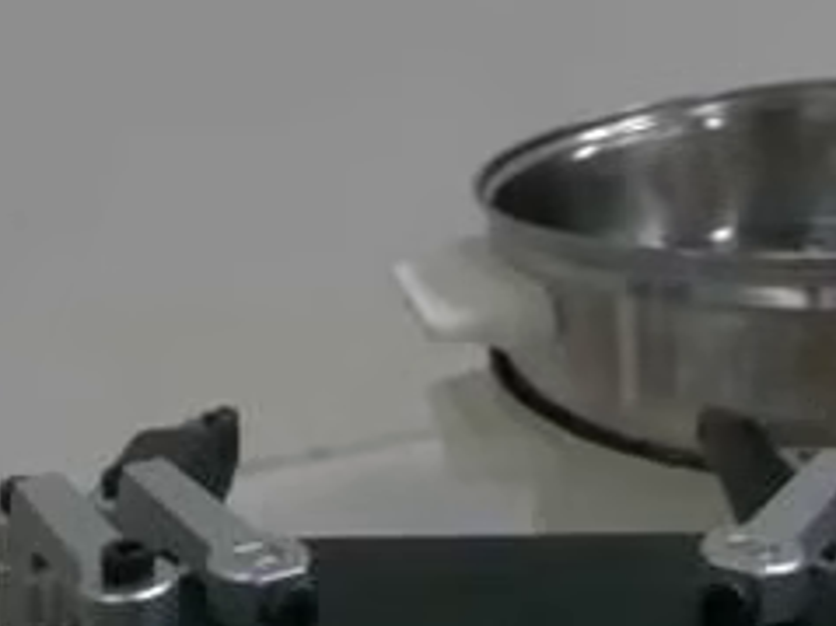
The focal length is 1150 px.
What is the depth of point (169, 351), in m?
0.73
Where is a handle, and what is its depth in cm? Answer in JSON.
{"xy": [477, 302], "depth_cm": 40.9}
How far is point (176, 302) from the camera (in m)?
0.72
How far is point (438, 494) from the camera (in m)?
0.68
